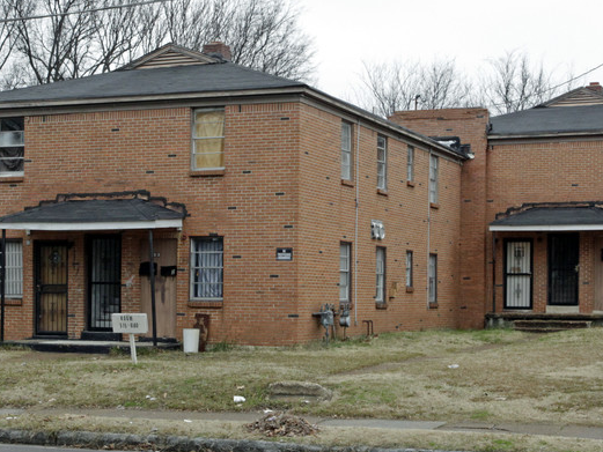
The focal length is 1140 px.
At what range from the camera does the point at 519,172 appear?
3612 centimetres

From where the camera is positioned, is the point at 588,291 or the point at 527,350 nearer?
the point at 527,350

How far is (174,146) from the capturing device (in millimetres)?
25724

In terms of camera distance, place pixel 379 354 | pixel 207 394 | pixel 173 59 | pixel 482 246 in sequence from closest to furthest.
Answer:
1. pixel 207 394
2. pixel 379 354
3. pixel 173 59
4. pixel 482 246

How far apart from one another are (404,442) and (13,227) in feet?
47.5

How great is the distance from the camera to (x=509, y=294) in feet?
120

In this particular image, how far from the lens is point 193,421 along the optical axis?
15077mm

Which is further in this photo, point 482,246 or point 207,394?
point 482,246

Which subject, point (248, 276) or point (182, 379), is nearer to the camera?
point (182, 379)

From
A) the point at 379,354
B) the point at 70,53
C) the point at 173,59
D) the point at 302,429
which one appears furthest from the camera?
the point at 70,53

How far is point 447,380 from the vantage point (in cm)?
1858

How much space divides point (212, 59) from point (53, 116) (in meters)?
5.06

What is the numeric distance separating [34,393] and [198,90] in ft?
30.8

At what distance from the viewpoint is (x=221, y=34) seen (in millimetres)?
55772

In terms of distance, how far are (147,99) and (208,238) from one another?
3418mm

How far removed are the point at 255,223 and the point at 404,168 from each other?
25.8ft

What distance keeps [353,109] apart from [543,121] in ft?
38.2

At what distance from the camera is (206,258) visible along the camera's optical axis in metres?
25.6

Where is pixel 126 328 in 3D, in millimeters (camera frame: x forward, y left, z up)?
(20641, 3137, -1850)

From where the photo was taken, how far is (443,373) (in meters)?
19.7

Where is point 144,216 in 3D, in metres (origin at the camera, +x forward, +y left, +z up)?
(24.43, 3.35, 0.20)

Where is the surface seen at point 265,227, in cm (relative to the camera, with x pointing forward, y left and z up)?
(2489, 78, -2)

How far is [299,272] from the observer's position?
2471 cm
